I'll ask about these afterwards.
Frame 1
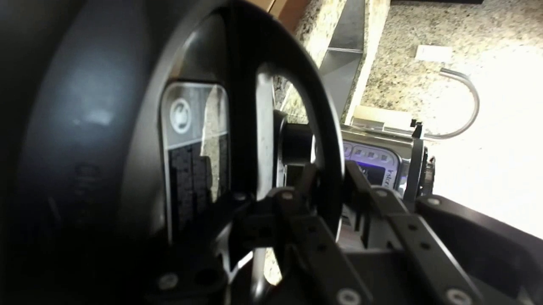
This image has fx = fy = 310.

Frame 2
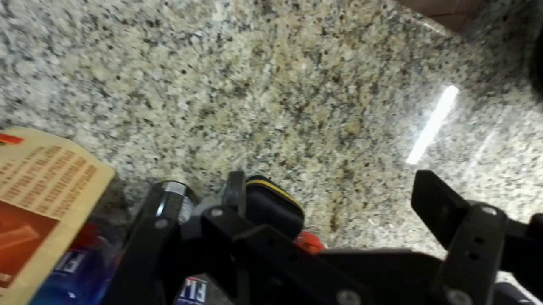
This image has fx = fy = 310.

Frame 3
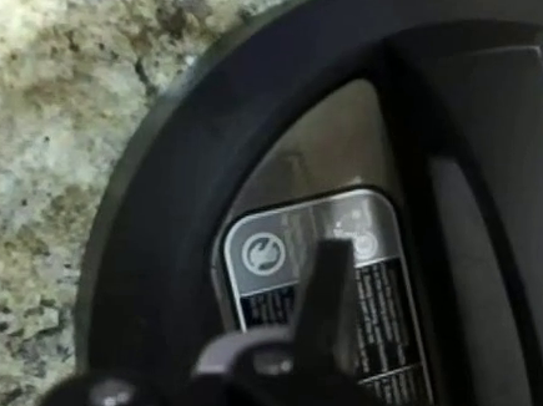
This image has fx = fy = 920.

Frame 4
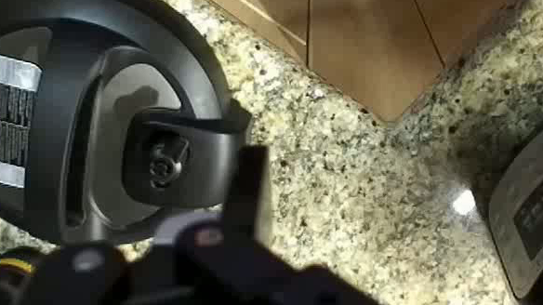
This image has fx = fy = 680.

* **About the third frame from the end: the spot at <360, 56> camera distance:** 0.390 m
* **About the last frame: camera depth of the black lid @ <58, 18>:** 0.471 m
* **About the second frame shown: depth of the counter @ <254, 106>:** 0.394 m
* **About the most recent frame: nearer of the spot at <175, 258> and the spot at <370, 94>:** the spot at <175, 258>
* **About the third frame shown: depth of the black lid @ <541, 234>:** 0.206 m
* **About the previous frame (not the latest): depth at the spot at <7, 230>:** 0.272 m
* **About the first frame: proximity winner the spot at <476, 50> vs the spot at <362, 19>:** the spot at <362, 19>
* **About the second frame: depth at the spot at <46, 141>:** 0.361 m
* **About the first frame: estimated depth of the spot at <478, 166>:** 0.961 m
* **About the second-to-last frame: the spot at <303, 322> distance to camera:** 0.130 m
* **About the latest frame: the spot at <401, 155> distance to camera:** 0.565 m
